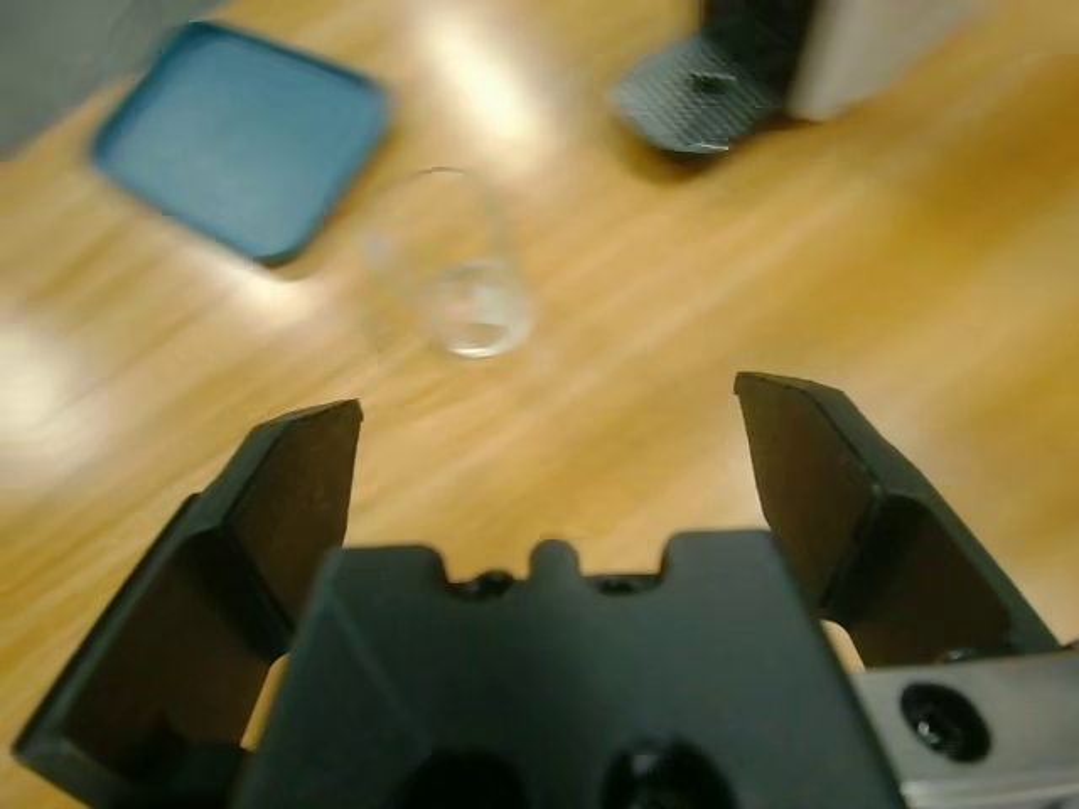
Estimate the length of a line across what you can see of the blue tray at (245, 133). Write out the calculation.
Real size: about 16.4 cm
Opposite edges: (182, 222), (296, 52)
Size in the image = sqrt((296 - 182)^2 + (222 - 52)^2) = 205 px
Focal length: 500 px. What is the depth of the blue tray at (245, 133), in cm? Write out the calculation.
Distance = focal length * real size / size in the image = 500 * 16.4 / 205 = 40.0 cm
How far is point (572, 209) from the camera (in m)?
0.335
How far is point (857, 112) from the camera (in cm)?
32.7
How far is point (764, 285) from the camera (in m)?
0.306
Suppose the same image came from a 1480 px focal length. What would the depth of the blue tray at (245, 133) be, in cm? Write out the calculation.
Distance = focal length * real size / size in the image = 1480 * 16.4 / 205 = 118.4 cm
